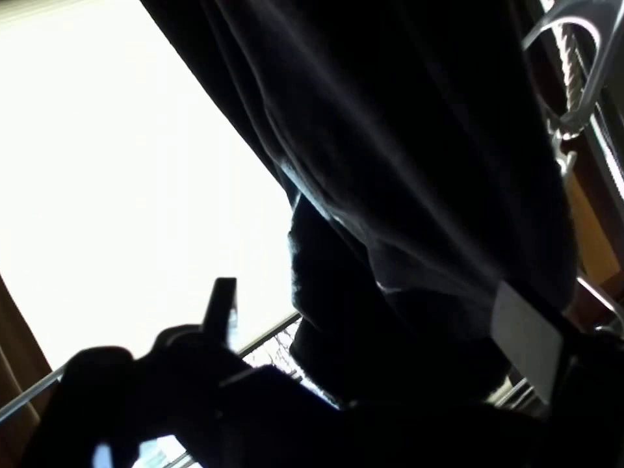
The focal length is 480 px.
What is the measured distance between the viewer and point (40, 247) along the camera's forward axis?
91.4 cm

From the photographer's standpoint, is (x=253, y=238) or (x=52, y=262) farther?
(x=253, y=238)

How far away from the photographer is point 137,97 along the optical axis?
1.035m

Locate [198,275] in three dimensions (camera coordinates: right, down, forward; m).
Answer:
(-0.258, 0.095, 1.062)

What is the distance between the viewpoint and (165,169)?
104.8 centimetres

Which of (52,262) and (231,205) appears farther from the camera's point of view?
(231,205)

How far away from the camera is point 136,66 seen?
1.041 meters

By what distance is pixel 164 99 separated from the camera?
106.3 centimetres

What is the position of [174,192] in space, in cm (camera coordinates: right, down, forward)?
(-31.0, -9.3, 105.3)

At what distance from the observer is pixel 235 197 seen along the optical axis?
1.120 meters

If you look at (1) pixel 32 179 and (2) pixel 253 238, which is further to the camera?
(2) pixel 253 238

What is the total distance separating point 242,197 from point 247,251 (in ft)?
0.429

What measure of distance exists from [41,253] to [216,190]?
39.2cm

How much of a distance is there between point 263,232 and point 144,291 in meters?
0.310

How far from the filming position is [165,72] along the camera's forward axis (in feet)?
3.514

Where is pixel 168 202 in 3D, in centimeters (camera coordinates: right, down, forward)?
(-32.3, -7.1, 104.4)

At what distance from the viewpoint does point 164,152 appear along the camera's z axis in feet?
3.447

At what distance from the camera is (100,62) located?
3.299 ft

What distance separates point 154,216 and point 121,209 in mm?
70

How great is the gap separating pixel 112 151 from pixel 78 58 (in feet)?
0.691

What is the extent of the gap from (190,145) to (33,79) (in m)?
0.343
